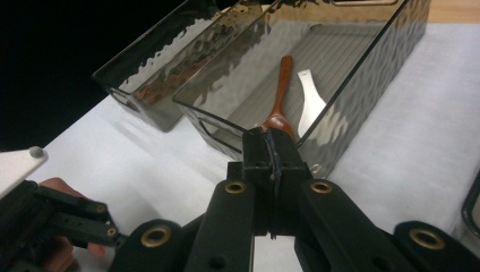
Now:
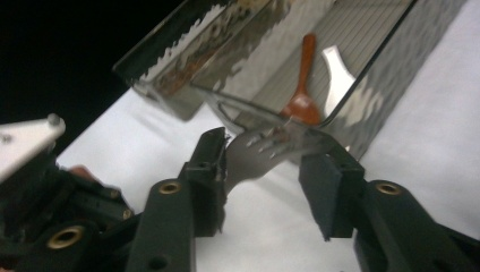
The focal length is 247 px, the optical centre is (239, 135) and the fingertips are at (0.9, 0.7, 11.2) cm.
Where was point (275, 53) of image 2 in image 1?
[255, 72]
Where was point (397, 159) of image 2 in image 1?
[359, 177]
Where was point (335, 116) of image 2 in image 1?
[307, 137]
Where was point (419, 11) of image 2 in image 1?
[380, 48]
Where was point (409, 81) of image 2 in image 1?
[371, 107]
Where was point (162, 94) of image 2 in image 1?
[142, 104]
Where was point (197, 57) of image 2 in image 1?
[180, 69]
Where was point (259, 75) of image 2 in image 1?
[239, 92]
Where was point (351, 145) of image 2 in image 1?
[320, 164]
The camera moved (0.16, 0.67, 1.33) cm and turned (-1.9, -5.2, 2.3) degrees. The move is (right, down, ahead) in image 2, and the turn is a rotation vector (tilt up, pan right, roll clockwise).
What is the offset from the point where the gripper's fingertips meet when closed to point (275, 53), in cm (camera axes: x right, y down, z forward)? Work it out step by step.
Match in image 1: (255, 72)
Lens distortion: small
Corrected for the turn = (255, 72) rotated by (1.9, 5.2, -2.3) degrees = (275, 61)
Parallax in y = 61 - 53 = 8 px, too small to triangulate
Depth ~ 30.4 cm
Right of the camera = (x - centre x) * depth / focal length = (275 - 239) * 30.4 / 247 = 4.4 cm
Down from the camera = (y - centre y) * depth / focal length = (53 - 135) * 30.4 / 247 = -10.1 cm
From the fingertips = (right, down, depth) - fingertips = (4.4, -10.1, 30.4) - (0.9, 0.7, 11.2) = (3.5, -10.8, 19.2) cm
Would the fingertips close on that exact spot? no
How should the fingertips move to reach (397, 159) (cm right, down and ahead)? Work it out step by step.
Match in image 1: (359, 177)
Lens distortion: small
Corrected for the turn = (359, 177) rotated by (1.9, 5.2, -2.3) degrees = (389, 165)
Parallax in x = 389 - 397 = -8 px, too small to triangulate
Depth ~ 18.3 cm
Right of the camera ~ 11.9 cm
Down from the camera ~ 1.8 cm
From the fingertips = (right, down, depth) - fingertips = (11.9, 1.8, 18.3) - (0.9, 0.7, 11.2) = (11.0, 1.1, 7.1) cm
Would the fingertips close on that exact spot? no
